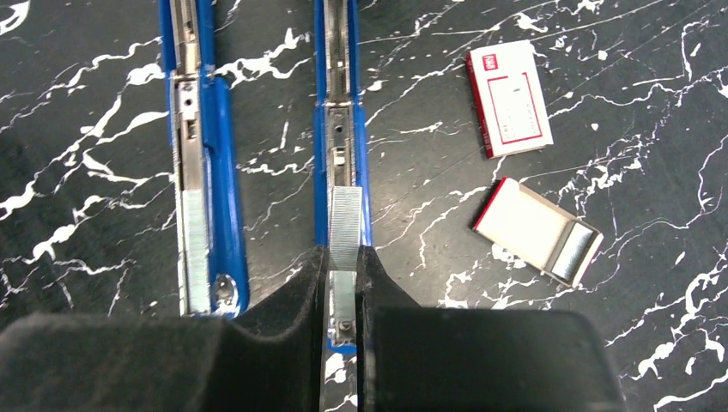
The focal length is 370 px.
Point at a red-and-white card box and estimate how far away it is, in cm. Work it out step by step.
Position in the image: (501, 63)
Edges: (497, 45), (520, 151)
Span in pixels = √((520 - 497)² + (151 - 45)²) = 108 px
Real span ≈ 6.9 cm
Depth = focal length · real span / span in pixels = 370 · 6.9 / 108 = 23.6 cm
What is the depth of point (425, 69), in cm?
24.1
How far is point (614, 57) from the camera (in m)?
0.246
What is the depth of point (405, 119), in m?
0.239
